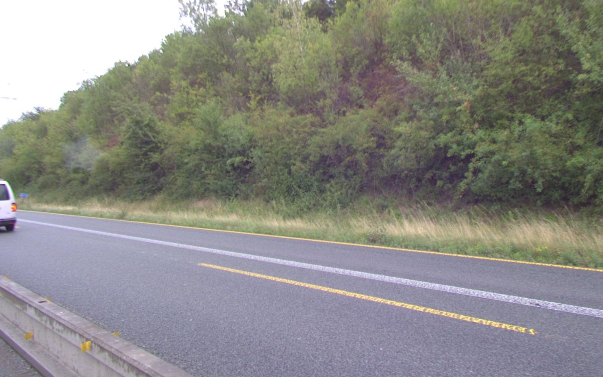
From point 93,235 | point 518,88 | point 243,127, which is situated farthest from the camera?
point 243,127

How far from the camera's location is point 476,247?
29.8ft

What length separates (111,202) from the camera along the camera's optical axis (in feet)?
97.4

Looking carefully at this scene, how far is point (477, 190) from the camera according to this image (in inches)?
471

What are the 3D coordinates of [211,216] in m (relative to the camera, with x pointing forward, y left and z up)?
(17.89, 3.66, -1.12)

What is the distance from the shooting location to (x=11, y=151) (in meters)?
55.8

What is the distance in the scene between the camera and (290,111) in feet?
69.0

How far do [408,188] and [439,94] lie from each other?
3.13 meters

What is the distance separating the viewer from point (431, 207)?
13.2 metres

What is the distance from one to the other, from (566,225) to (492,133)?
3754 millimetres

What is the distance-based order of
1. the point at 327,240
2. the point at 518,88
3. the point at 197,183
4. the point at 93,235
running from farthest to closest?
the point at 197,183
the point at 93,235
the point at 518,88
the point at 327,240

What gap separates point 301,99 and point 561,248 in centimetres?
1592

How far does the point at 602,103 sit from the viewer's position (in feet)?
35.9

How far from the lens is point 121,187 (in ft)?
96.3

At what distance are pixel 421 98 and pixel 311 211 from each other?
5588mm

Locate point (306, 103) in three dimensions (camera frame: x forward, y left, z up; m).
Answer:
(21.98, -0.26, 4.25)

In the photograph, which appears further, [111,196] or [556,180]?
[111,196]

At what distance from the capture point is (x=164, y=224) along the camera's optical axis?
17802 millimetres

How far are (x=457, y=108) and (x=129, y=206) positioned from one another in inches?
818

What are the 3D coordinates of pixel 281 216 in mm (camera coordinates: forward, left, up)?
(16331, 736, -1010)

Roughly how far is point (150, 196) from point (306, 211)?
45.8 ft

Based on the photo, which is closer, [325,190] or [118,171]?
[325,190]

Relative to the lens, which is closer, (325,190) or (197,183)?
(325,190)
